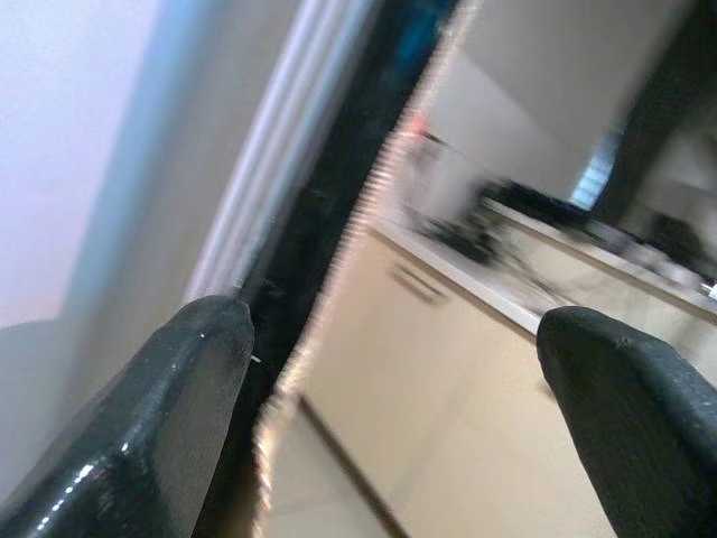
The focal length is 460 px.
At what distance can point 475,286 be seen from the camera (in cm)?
93.9

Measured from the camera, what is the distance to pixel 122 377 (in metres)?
0.065

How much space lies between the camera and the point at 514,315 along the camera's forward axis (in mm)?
898

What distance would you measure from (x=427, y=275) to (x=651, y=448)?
0.922m

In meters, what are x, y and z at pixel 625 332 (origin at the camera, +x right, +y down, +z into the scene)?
(0.046, 0.010, 0.079)

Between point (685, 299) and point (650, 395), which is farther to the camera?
point (685, 299)

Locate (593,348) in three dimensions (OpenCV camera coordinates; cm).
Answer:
(4.2, 1.3, 8.2)

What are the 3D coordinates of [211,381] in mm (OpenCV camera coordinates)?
(-25, 18, 77)

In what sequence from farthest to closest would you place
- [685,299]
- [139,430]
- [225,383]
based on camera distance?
[685,299] > [225,383] > [139,430]

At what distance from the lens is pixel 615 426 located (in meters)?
0.075

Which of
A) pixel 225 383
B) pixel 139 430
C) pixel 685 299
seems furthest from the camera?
pixel 685 299

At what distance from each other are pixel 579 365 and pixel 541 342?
0.017 meters

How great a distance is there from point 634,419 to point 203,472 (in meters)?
0.071

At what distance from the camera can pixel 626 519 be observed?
71mm

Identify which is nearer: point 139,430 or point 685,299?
point 139,430

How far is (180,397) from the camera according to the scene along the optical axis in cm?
6.6

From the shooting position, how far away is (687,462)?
2.40 inches

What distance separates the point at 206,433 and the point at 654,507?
0.071 m

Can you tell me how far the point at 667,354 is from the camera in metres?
0.071

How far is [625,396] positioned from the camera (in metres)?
0.073

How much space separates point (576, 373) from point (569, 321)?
0.034 ft
